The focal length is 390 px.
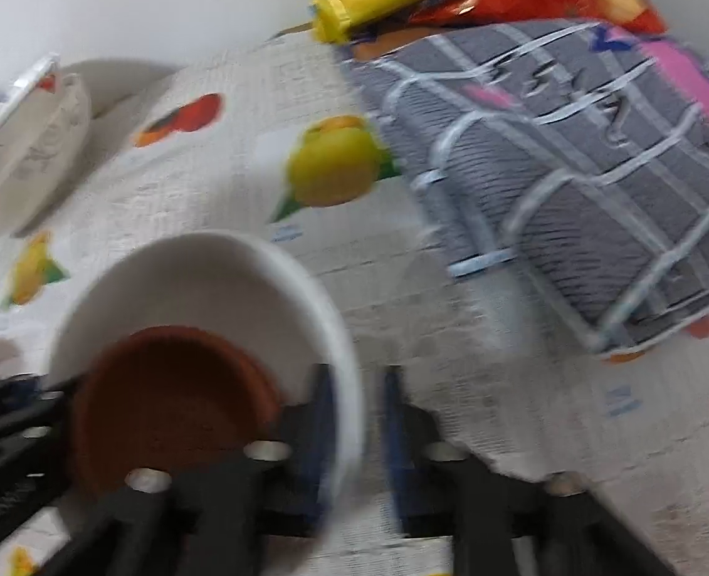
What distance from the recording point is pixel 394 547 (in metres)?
0.117

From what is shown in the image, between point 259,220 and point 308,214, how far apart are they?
27 millimetres

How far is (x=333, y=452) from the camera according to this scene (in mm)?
82

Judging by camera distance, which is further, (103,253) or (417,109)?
(103,253)

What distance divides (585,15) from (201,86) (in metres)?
0.321

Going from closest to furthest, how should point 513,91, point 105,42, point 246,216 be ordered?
point 513,91
point 246,216
point 105,42

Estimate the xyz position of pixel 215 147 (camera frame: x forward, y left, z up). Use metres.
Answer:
(0.236, 0.094, 0.094)

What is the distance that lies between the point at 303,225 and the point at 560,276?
0.424 ft

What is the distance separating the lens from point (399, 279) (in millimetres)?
166

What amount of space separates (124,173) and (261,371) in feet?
0.747

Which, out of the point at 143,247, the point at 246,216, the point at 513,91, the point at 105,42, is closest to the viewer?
the point at 143,247

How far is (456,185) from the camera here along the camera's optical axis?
0.132 meters

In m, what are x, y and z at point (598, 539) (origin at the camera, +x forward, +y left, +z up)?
(0.050, -0.046, -0.048)

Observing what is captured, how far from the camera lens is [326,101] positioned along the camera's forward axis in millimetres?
238

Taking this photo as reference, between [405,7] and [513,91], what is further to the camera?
[405,7]

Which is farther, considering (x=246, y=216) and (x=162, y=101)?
(x=162, y=101)

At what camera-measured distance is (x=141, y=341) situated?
11.4cm

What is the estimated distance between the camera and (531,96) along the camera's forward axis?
15.7 cm

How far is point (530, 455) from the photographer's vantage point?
0.399 feet

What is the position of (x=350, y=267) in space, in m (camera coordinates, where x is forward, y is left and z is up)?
(0.174, 0.002, 0.009)

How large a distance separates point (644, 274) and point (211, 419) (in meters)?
0.136

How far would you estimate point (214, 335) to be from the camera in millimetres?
119

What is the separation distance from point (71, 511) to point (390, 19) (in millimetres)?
352
